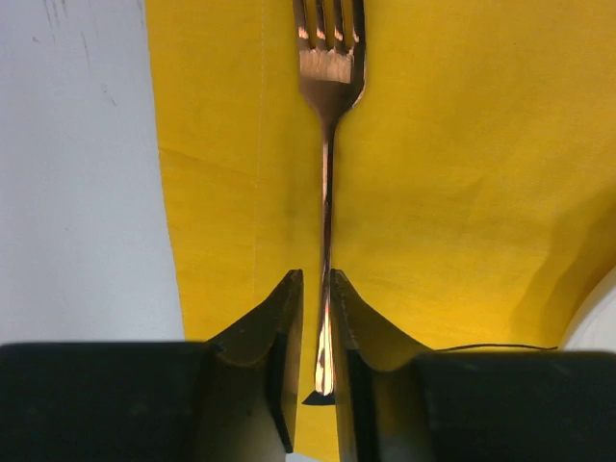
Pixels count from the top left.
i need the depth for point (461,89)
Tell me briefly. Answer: 11.9 centimeters.
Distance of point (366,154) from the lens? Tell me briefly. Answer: Maybe 13.8 centimeters.
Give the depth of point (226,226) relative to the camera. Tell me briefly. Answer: Point (226,226) sits about 17.2 centimeters away.
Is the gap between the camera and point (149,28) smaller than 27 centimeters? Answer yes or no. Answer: yes
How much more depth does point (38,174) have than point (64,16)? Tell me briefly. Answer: 4.6 centimeters more distance.
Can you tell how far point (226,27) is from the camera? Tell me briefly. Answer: It's roughly 12.7 centimeters from the lens.
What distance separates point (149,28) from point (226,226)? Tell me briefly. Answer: Just about 8.3 centimeters.
